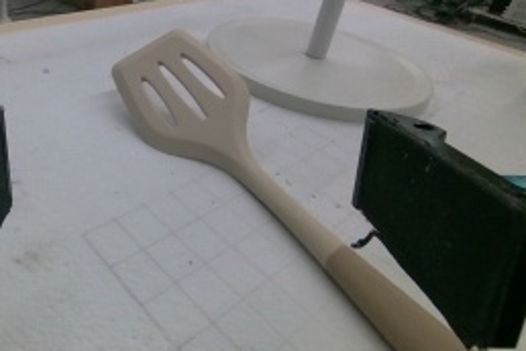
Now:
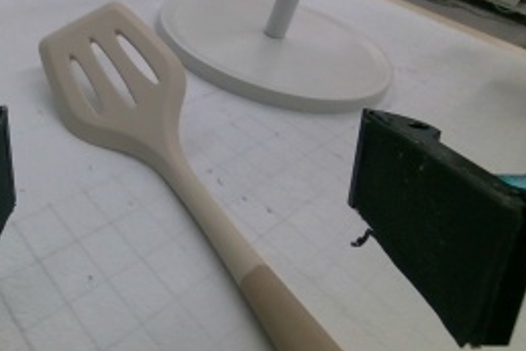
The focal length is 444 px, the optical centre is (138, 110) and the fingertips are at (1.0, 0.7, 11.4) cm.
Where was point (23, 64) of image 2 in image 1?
[95, 89]
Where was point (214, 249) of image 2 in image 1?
[295, 237]
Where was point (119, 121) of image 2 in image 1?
[192, 132]
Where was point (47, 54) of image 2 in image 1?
[121, 77]
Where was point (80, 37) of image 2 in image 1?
[149, 62]
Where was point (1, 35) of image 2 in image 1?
[69, 66]
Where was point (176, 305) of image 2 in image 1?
[270, 283]
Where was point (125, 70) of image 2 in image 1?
[193, 88]
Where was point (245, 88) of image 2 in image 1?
[296, 103]
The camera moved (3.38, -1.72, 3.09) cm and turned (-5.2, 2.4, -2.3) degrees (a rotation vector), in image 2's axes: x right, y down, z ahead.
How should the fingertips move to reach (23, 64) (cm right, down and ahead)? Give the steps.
Same point in image 1: (95, 89)
Lens distortion: small
With the camera's turn undone = (95, 89) rotated by (5.2, -2.4, 2.3) degrees = (77, 46)
Parallax in x = 77 - 23 = 54 px
Pixels from centre = 77 - 138 = -61 px
Depth = (focal length × move right - pixels from centre × move ahead) / parallax = (444 × 3.38 - (-61) × 3.09) / 54 = (1500.72 - (-188.49)) / 54 = 1689.21 / 54 = 31.3 cm
Right of the camera = (x - centre x) × depth / focal length = (23 - 138) × 31.3 / 444 = -8.1 cm
Down from the camera = (y - centre y) × depth / focal length = (64 - 110) × 31.3 / 444 = -3.2 cm
Offset = (right, down, depth) - fingertips = (-8.1, -3.2, 31.3) - (1.0, 0.7, 11.4) = (-9.1, -3.9, 19.9) cm
Would closing now pinch that exact spot? no
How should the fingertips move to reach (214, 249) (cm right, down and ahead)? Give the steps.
Same point in image 1: (295, 237)
Lens distortion: small
With the camera's turn undone = (295, 237) rotated by (5.2, -2.4, 2.3) degrees = (267, 199)
Parallax in x = 267 - 214 = 53 px
Pixels from centre = 267 - 138 = 129 px
Depth = (focal length × move right - pixels from centre × move ahead) / parallax = (444 × 3.38 - 129 × 3.09) / 53 = (1500.72 - 398.61) / 53 = 1102.11 / 53 = 20.8 cm
Right of the camera = (x - centre x) × depth / focal length = (214 - 138) × 20.8 / 444 = 3.6 cm
Down from the camera = (y - centre y) × depth / focal length = (249 - 110) × 20.8 / 444 = 6.5 cm
Offset = (right, down, depth) - fingertips = (3.6, 6.5, 20.8) - (1.0, 0.7, 11.4) = (2.6, 5.8, 9.4) cm
Would closing now pinch that exact spot? no
